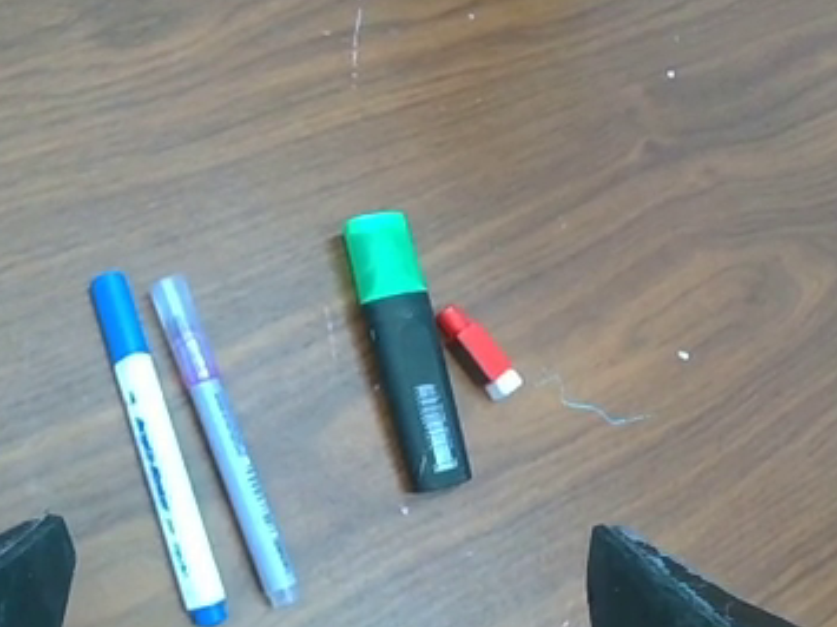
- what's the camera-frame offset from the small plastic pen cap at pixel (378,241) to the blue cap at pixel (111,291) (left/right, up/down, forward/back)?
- Left 9.0 cm, then down 2.2 cm, then back 3.1 cm.
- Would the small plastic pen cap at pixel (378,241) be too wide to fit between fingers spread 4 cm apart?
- No.
